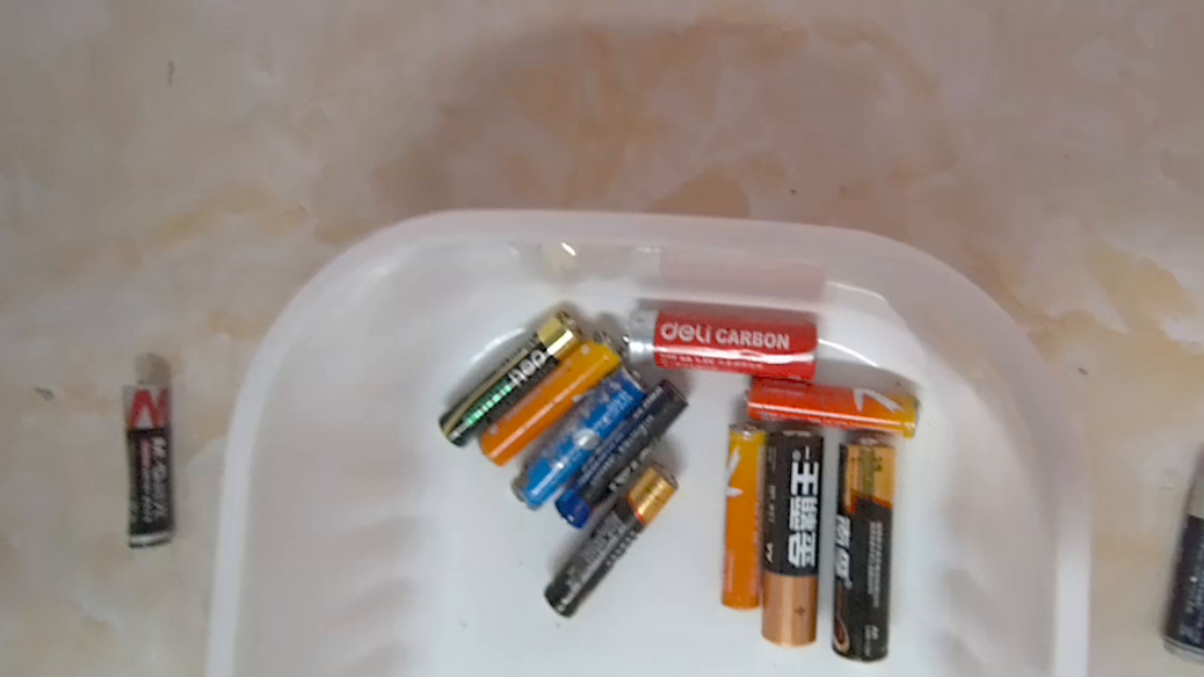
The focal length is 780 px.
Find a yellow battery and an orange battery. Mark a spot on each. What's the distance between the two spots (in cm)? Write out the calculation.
Yellow battery: at (747, 441), depth ≈ 20.2 cm
Orange battery: at (593, 358), depth ≈ 20.6 cm
Difference in the image plane ≈ 4.5 cm
Depth difference = 20.6 - 20.2 = 0.4 cm
Total distance = sqrt(difference in the image plane^2 + depth difference^2) = sqrt(4.5^2 + 0.4^2) = 4.5 cm
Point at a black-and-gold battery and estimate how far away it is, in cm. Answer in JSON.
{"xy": [864, 460], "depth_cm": 19.6}
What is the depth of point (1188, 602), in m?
0.193
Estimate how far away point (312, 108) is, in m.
0.228
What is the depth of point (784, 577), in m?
0.199
